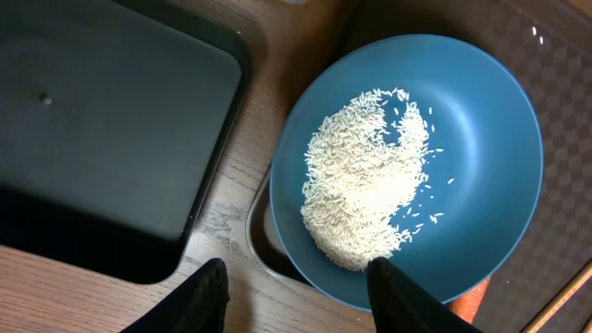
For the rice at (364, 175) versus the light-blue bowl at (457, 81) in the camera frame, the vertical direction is down.
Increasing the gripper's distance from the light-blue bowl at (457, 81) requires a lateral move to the left.
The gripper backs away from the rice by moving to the left.
